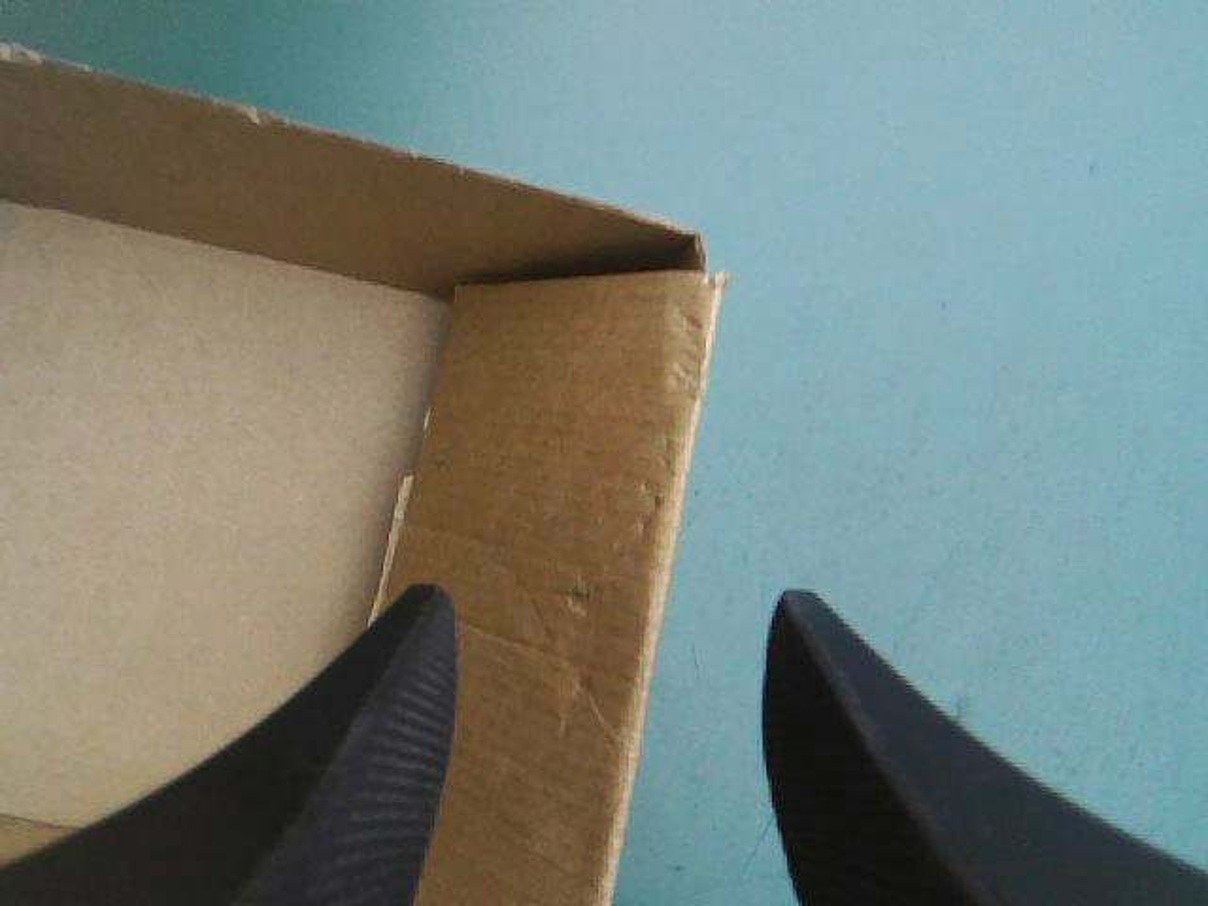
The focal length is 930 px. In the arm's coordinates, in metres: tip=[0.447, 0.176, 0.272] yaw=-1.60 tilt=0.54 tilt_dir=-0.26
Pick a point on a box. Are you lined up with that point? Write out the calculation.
Box: at (321, 372)
Going straight down, the gripper lands at: (523, 599)
Error right in the image ≈ -0.065 m
Error up in the image ≈ 0.068 m
Image right, in the arm's axes = (cos(yaw), sin(yaw)) = (cos(-1.60), sin(-1.60)) = (-0.029, -1.000)
Image up, in the arm's axes = (-sin(yaw), cos(yaw)) = (1.000, -0.029)
Move = error right × image right + error up × image up = -0.065 × (-0.029, -1.000) + 0.068 × (1.000, -0.029) = (0.070, 0.063) m
Target = tip + move = (0.447, 0.176) + (0.070, 0.063) = (0.517, 0.239) m
Length of the move = √(0.070² + 0.063²) = 0.094 m
Lined up (within 0.02 m)? 0.094 ≥ 0.02, so no
